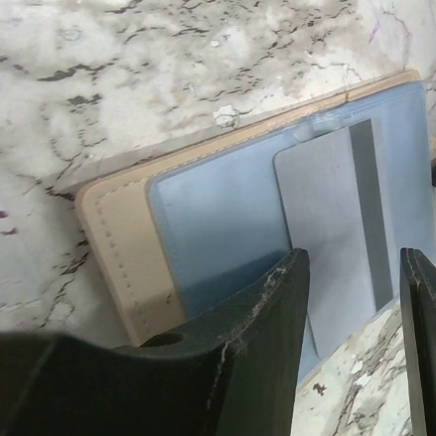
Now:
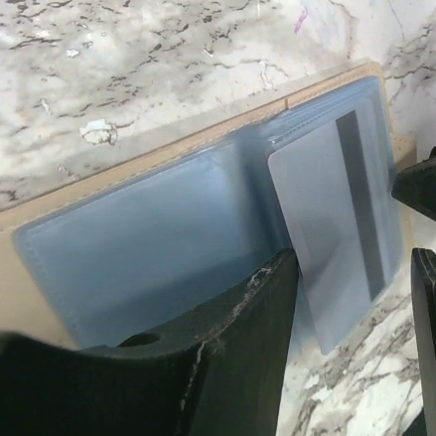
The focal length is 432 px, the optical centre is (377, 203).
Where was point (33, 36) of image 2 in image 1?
[190, 25]
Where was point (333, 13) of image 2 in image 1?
[396, 28]
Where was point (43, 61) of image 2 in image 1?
[194, 48]
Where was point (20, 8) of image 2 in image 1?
[184, 0]
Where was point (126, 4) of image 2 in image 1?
[256, 4]
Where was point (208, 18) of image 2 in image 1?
[311, 23]
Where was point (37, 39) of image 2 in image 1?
[192, 28]
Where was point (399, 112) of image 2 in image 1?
[435, 121]
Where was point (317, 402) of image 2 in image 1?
[359, 387]
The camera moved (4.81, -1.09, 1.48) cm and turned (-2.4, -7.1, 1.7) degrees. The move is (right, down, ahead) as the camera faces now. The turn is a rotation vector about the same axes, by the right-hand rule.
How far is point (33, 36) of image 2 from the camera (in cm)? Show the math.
Same point in image 1: (190, 25)
Lens distortion: too large to triangulate
Depth by eye ≈ 10.7 cm
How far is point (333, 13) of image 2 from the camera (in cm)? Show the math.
Same point in image 1: (396, 28)
Lens distortion: small
Without the rotation = (396, 28) rotated by (2.4, 7.1, -1.7) degrees = (445, 3)
Disparity in x = 445 - 333 = 112 px
Pixels from centre = 445 - 377 = 68 px
Depth = (focal length × move right - pixels from centre × move ahead) / disparity = (432 × 4.81 - 68 × 1.48) / 112 = (2077.92 - 100.64) / 112 = 1977.28 / 112 = 17.7 cm
